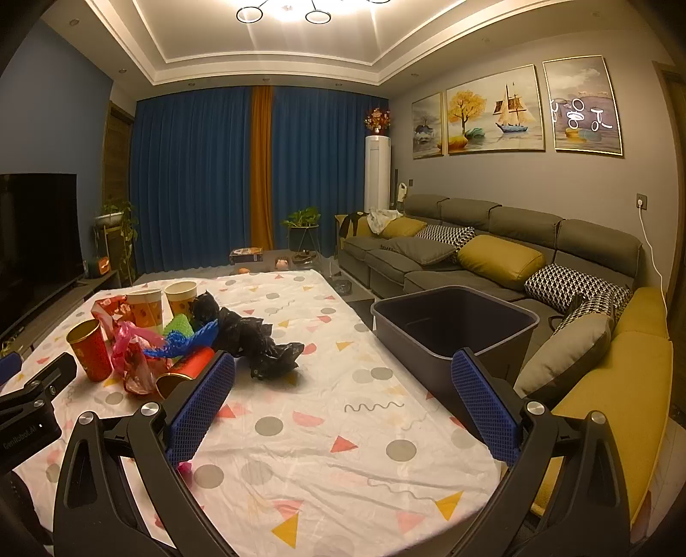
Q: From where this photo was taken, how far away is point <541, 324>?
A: 37 inches
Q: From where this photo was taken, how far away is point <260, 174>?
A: 123 inches
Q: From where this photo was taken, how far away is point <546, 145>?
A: 54 inches
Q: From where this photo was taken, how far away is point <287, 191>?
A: 130 inches
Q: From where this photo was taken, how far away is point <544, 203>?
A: 60 inches
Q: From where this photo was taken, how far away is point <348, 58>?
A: 97 inches
